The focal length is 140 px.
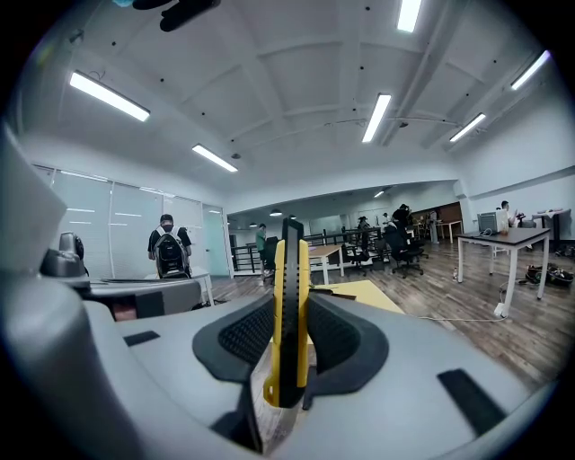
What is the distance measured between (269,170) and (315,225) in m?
2.793

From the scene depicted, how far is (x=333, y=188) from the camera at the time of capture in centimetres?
359.4

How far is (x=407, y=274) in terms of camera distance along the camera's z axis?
2.186 meters

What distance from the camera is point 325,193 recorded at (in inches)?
142.78

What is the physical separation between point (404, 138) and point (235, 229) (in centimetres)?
747.3

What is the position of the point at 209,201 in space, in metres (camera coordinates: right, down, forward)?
(-2.401, -0.795, 3.623)

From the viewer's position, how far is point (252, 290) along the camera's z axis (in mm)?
2850

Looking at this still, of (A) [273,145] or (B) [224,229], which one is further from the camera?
(B) [224,229]

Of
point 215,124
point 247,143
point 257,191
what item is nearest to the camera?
point 215,124

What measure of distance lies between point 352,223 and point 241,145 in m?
4.752

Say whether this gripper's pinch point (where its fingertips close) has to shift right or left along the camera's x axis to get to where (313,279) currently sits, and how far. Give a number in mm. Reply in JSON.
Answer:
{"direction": "right", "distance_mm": 517}

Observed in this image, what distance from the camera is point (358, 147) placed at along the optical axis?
3.501 meters

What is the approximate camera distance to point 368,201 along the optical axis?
5.164 metres

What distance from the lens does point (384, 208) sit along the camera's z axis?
4996 mm

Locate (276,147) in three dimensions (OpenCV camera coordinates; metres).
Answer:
(-0.427, -2.284, 3.502)

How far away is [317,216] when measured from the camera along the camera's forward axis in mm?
5511

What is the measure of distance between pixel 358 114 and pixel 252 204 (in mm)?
3705

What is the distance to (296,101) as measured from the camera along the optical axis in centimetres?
218.9

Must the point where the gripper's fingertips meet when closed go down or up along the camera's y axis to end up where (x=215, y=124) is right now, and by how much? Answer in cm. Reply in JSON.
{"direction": "up", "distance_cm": 231.8}

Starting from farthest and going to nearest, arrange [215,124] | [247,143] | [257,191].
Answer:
1. [257,191]
2. [247,143]
3. [215,124]

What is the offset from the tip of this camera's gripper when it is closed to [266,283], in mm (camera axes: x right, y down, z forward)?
(-621, 1325, 3149)

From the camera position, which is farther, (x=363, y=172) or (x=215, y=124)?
(x=363, y=172)

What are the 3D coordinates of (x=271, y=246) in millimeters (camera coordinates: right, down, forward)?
(-530, 486, 3632)

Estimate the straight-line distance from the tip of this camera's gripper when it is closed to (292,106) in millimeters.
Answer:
3411

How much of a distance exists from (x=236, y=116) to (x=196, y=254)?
3319 mm

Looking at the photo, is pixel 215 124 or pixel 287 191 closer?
pixel 215 124

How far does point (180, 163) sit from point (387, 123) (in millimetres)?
5394
